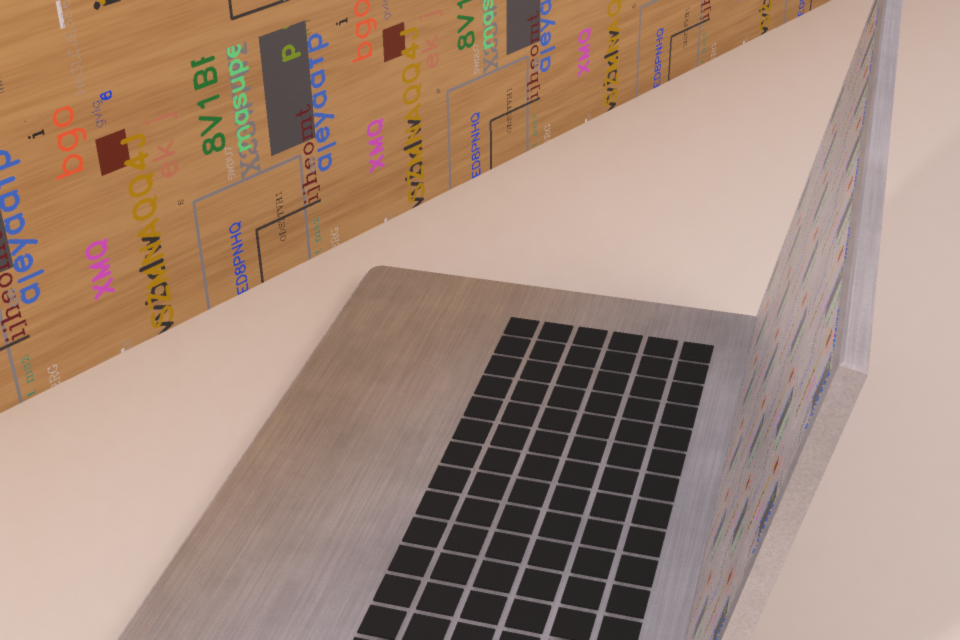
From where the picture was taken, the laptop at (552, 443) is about 0.67 m away.
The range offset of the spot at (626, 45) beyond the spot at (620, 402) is 0.31 m.
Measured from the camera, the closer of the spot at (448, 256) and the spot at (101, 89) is the spot at (101, 89).
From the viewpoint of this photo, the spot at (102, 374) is 0.75 m away.
